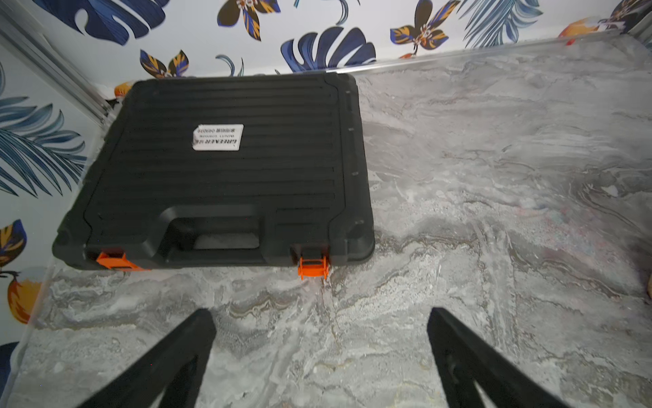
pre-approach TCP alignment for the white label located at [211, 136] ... Left 15 centimeters, then up 1 centimeter.
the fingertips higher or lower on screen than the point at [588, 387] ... Higher.
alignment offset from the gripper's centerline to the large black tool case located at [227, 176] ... Move the gripper 11 centimeters left and 2 centimeters down.
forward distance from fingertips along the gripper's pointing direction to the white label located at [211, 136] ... 24 centimeters.
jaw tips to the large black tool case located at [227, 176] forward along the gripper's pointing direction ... 19 centimeters.
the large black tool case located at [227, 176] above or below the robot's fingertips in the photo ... Above.
